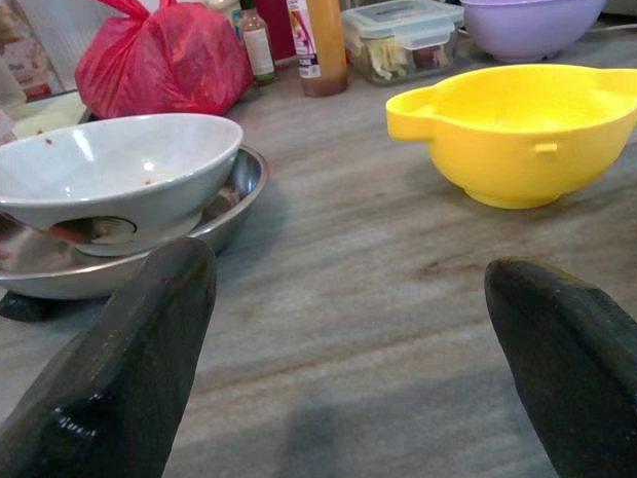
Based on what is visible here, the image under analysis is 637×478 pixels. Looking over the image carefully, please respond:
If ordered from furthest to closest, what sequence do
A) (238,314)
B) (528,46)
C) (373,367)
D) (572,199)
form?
(528,46) → (572,199) → (238,314) → (373,367)

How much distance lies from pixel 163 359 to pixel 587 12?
483 millimetres

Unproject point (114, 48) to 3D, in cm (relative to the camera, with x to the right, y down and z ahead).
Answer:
(-20.0, -18.6, 40.7)

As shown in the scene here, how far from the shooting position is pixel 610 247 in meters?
0.19

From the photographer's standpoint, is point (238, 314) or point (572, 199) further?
point (572, 199)

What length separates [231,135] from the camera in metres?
0.26

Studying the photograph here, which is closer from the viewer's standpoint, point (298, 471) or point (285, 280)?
point (298, 471)

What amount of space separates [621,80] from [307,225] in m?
0.18

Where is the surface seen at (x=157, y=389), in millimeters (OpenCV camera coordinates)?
(-26, 25, 68)

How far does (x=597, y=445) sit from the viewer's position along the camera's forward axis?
0.210 ft

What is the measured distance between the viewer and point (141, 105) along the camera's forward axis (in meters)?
0.40

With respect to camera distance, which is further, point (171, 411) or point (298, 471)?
point (298, 471)

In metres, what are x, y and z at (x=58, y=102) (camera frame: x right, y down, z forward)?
(-0.334, -0.175, 0.534)

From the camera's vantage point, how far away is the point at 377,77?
1.433 ft

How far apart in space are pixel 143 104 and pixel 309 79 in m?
0.17

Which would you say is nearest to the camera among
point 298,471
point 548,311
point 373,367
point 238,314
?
point 548,311

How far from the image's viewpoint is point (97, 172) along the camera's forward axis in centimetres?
27.8

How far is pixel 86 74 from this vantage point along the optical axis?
42.1 centimetres

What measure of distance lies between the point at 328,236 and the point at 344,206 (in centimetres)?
3.3

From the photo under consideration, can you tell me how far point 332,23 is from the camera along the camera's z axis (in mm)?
411

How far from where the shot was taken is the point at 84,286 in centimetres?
19.0

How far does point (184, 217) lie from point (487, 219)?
0.535ft

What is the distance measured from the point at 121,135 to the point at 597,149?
28.7 cm
